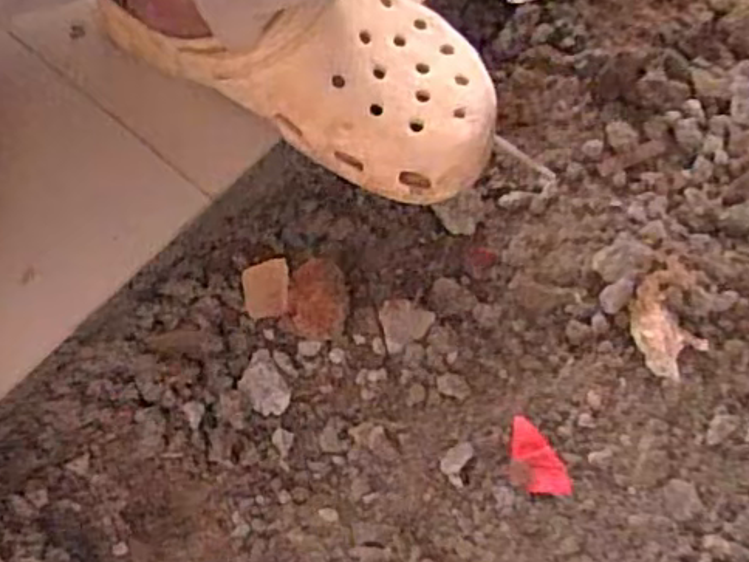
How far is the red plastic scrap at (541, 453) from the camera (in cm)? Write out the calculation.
Edge pixels: (516, 415), (560, 498)
True span: about 5.0 cm
Apparent span = sqrt((560 - 516)^2 + (498 - 415)^2) = 94 px
Focal length: about 870 px
Depth = focal length * true span / apparent span = 870 * 5.0 / 94 = 46.3 cm
